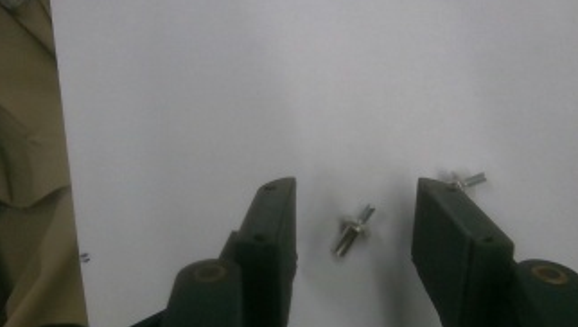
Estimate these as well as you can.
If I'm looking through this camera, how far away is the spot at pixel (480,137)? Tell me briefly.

Somewhere near 0.114 m.

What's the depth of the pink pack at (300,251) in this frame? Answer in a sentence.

I can't answer that: there isn't a pink pack in the photo.

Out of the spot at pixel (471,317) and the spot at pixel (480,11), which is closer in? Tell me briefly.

Looks like the spot at pixel (471,317).

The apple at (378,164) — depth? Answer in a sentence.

The camera can't see the apple from here.

